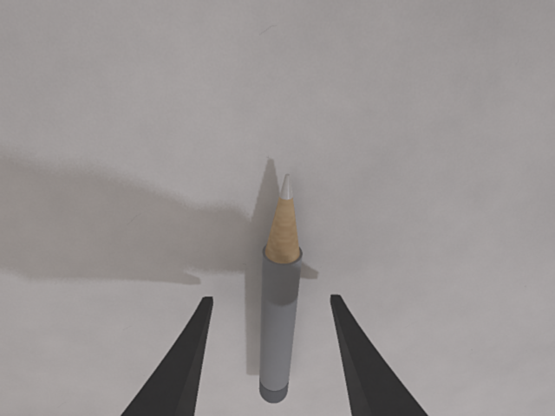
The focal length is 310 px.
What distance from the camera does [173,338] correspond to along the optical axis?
16.9cm

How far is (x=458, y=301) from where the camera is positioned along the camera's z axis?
0.168 metres

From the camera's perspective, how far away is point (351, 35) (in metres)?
0.100

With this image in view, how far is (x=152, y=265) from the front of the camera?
14.3 cm

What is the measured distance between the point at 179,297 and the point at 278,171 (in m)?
0.083

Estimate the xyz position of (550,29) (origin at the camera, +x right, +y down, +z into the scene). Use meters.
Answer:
(0.091, -0.059, 0.102)

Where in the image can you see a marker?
(279,298)

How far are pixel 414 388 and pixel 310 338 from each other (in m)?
0.096

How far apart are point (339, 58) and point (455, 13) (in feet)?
0.126

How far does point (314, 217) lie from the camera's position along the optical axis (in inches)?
5.29

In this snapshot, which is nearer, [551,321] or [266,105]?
[266,105]

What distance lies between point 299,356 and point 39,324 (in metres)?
0.141

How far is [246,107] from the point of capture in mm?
109

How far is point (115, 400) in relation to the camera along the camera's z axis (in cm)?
19.6

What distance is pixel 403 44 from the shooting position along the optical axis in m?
0.102

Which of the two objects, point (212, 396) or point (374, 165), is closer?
point (374, 165)

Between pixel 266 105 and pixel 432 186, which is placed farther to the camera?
pixel 432 186

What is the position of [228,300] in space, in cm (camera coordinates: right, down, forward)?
(-2.5, 4.7, 15.7)
